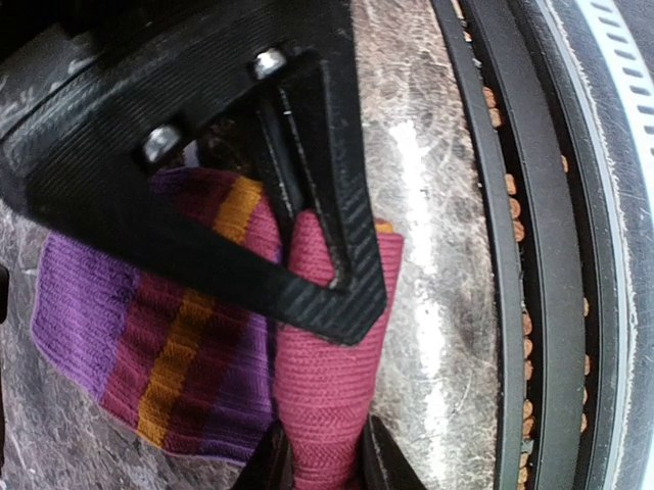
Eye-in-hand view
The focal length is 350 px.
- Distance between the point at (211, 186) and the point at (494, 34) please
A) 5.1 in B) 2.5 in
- A) 5.1 in
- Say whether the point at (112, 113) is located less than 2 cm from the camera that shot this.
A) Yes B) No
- B) No
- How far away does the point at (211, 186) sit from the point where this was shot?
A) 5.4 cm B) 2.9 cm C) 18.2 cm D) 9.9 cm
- D) 9.9 cm
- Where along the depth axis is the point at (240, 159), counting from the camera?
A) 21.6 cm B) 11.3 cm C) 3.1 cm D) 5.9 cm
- B) 11.3 cm
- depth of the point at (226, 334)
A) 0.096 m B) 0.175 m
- A) 0.096 m
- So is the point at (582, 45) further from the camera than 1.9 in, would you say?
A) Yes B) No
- A) Yes
